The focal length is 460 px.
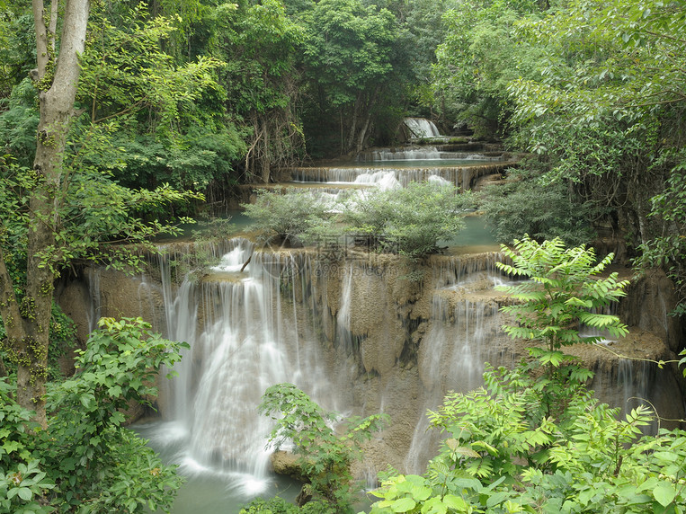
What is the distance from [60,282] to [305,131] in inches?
602

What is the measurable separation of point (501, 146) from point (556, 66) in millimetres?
14132

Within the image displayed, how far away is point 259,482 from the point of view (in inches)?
348

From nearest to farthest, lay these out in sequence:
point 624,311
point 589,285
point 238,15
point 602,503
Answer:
point 602,503 < point 589,285 < point 624,311 < point 238,15

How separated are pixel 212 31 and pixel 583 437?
14727 mm

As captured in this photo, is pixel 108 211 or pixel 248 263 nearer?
pixel 108 211

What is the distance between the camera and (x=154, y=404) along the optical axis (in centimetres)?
1063

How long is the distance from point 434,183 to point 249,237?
4798mm

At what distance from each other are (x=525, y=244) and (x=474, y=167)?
11.7 meters

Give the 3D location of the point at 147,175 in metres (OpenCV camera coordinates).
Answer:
(-5.21, -2.17, 12.18)

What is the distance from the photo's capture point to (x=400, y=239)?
9.50 meters

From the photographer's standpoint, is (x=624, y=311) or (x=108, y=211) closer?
(x=108, y=211)

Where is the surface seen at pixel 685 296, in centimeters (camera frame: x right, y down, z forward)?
(658, 75, 905)

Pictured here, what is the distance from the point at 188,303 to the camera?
10549 millimetres

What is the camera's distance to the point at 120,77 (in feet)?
22.1

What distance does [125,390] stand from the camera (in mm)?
4225

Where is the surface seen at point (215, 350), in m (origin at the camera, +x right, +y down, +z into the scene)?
(-2.91, 2.14, 10.44)

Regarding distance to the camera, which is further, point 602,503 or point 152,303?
point 152,303

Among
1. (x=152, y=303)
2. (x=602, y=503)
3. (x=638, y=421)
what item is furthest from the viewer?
(x=152, y=303)

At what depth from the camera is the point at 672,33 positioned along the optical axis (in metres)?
6.14

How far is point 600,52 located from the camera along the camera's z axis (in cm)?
954

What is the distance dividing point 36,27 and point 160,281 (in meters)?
5.83

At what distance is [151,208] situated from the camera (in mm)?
11098
